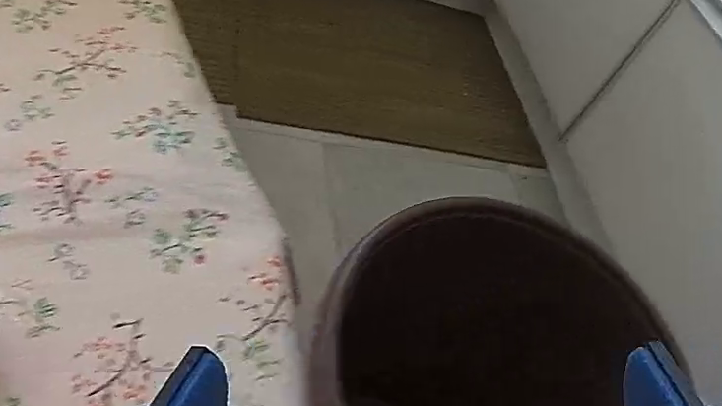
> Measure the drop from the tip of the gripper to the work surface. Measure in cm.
17.5 cm
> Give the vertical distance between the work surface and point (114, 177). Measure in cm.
0.0 cm
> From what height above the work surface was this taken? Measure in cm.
28.3 cm
